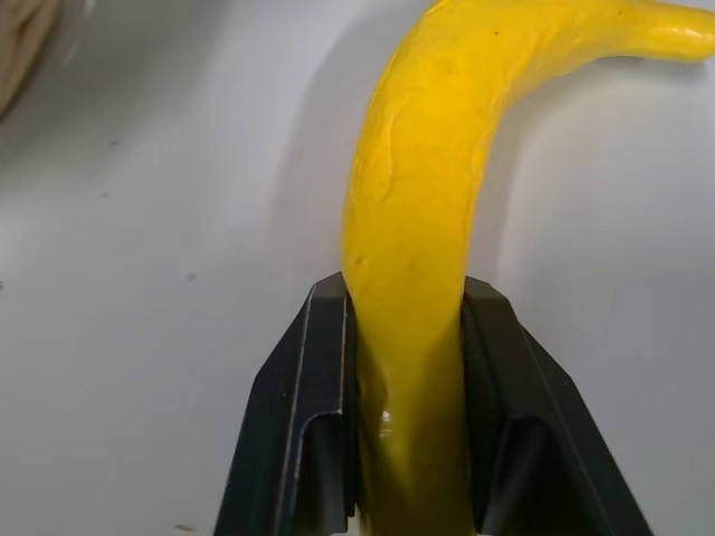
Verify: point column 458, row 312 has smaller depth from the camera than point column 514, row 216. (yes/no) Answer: Yes
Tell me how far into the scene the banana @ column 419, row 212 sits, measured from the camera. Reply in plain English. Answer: The scene depth at the banana @ column 419, row 212 is 7.2 centimeters.
